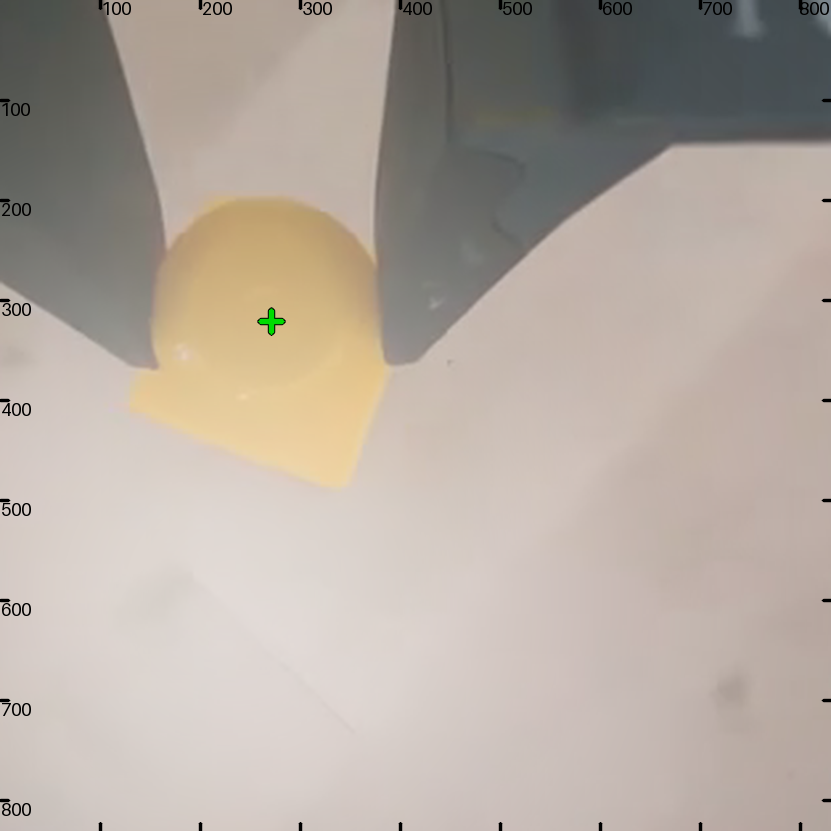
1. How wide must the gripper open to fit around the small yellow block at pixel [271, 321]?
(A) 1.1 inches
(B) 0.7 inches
(A) 1.1 inches
